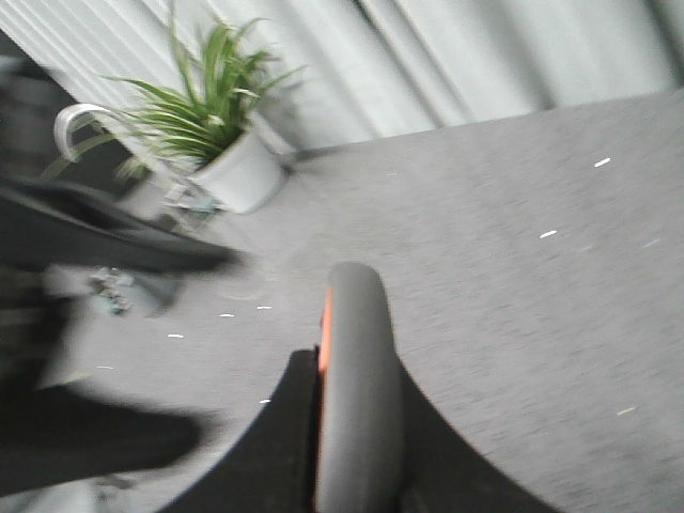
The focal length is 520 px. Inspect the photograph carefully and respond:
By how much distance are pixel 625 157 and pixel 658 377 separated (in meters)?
0.240

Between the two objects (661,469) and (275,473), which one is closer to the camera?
(275,473)

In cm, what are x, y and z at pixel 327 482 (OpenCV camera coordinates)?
(-0.3, 3.3, 7.2)

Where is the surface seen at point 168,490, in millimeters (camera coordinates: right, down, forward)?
(-195, 267, 577)

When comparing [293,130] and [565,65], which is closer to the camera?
[565,65]

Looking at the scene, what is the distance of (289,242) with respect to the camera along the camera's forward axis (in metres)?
0.866

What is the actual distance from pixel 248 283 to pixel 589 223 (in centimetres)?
54.0

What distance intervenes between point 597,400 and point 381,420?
32.7 cm

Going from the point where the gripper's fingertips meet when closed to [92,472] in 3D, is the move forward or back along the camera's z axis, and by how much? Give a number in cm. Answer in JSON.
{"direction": "forward", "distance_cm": 4.3}

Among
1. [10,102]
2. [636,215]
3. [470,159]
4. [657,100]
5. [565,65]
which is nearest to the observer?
[10,102]

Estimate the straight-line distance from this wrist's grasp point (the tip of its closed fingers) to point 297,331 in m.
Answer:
0.541

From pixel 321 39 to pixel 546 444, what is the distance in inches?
27.67

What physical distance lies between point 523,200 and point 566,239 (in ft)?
0.300

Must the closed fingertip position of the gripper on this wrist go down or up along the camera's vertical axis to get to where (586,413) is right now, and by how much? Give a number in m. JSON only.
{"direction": "down", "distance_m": 0.079}

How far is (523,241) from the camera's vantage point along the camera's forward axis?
1.663ft

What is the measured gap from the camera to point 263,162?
1081 mm

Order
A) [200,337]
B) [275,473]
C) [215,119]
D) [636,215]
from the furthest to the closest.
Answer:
[215,119], [200,337], [636,215], [275,473]

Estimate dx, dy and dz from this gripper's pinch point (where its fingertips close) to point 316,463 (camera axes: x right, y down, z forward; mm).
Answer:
(-5, 0, -41)

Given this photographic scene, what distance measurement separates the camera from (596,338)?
15.10 inches

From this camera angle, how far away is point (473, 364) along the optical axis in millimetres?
437

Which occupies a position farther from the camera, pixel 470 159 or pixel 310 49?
pixel 310 49

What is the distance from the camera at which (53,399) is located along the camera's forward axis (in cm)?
16.5

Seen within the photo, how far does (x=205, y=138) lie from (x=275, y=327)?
0.530 metres

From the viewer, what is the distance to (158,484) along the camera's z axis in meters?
0.597

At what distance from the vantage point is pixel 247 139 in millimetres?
1055

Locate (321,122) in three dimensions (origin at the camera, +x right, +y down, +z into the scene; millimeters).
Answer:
(-50, -244, 1039)

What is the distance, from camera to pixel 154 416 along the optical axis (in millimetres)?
170
